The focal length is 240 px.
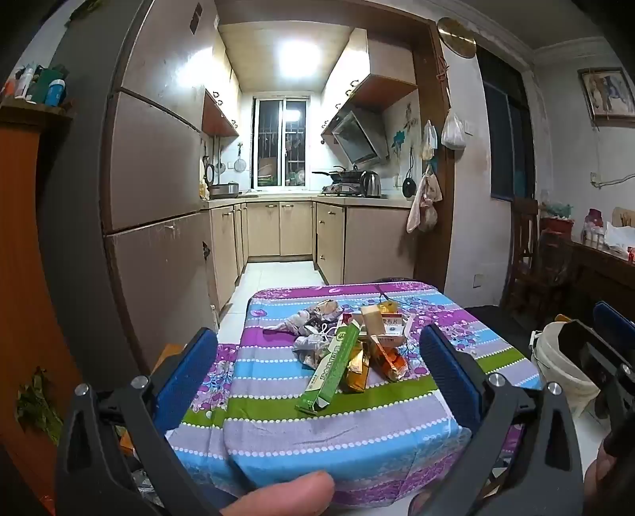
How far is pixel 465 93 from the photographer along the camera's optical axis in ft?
3.406

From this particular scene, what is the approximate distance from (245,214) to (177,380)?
107.31 inches

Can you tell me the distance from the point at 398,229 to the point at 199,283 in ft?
3.922

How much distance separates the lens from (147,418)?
1.78 inches

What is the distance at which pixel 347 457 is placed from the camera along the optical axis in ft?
0.735

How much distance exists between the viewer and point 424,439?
23.3 cm

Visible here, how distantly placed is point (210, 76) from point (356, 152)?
5.204 feet

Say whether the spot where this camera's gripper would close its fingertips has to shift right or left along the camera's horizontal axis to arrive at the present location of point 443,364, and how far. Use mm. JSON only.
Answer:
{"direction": "right", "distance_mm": 52}

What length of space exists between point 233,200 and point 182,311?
146.3 centimetres

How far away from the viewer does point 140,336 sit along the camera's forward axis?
0.474 metres

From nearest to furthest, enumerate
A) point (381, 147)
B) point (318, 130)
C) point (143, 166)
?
point (143, 166) → point (381, 147) → point (318, 130)

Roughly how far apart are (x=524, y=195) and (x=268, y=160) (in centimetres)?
305.4

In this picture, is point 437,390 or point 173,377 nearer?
point 173,377

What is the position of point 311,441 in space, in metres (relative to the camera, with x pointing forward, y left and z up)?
(0.248, 0.010, -0.229)

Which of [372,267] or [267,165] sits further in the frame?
[267,165]

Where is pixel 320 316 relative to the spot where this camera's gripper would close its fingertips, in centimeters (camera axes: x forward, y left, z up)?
(39.8, -0.1, -8.7)

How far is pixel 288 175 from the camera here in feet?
10.559

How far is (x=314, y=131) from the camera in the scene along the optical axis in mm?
3020

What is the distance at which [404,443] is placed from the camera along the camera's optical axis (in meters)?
0.233

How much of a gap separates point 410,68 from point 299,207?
6.461ft

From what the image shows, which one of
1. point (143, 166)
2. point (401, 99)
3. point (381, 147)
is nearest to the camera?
point (143, 166)

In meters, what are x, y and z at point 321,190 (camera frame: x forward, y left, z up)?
(3.210, -0.026, 0.971)

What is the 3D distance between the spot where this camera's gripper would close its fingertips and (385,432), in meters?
0.245

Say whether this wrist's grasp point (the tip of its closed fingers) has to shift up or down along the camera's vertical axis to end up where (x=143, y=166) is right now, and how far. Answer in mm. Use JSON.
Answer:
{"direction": "up", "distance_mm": 281}

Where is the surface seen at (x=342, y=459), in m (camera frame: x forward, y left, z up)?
(0.222, -0.027, -0.238)

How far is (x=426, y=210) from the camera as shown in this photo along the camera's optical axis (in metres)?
1.273

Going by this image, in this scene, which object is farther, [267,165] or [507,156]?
[267,165]
